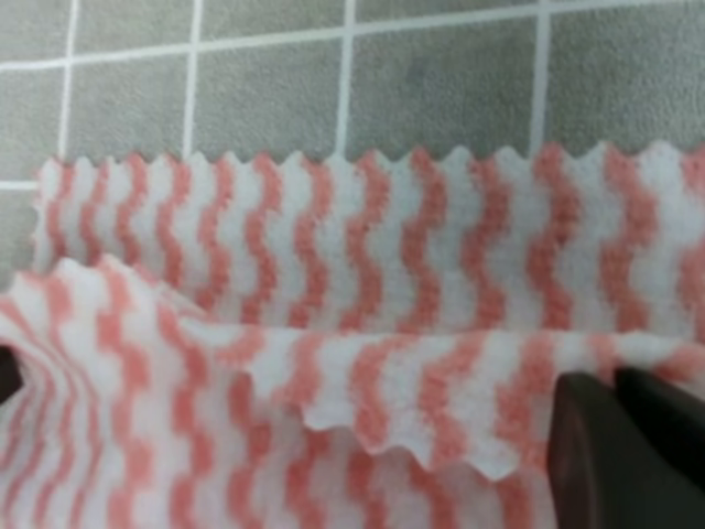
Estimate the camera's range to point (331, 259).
About 16.2 centimeters
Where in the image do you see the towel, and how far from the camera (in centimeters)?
(364, 276), 15.8 centimeters
